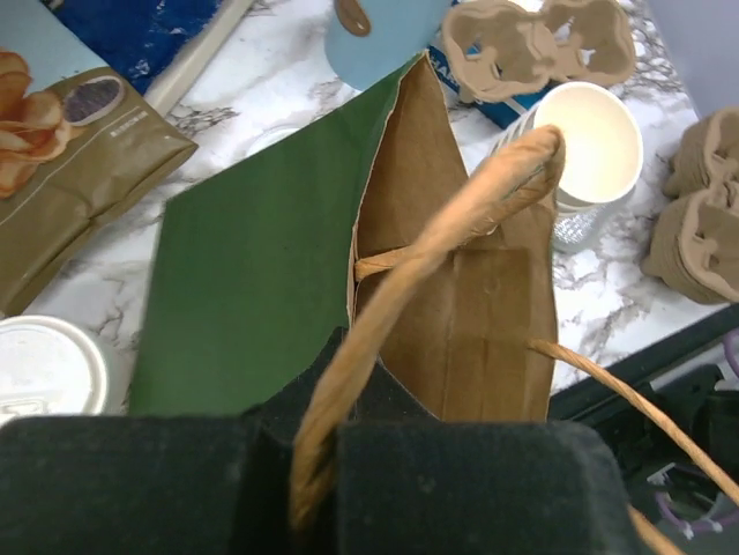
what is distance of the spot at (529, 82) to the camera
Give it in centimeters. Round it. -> Looks like 45 cm.
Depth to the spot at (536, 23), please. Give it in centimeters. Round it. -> That's 45 cm.
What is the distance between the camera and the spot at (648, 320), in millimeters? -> It's 508 mm away.
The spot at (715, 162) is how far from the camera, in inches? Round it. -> Its depth is about 19 in.
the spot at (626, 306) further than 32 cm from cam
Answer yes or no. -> Yes
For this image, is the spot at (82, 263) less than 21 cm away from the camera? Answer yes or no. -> No
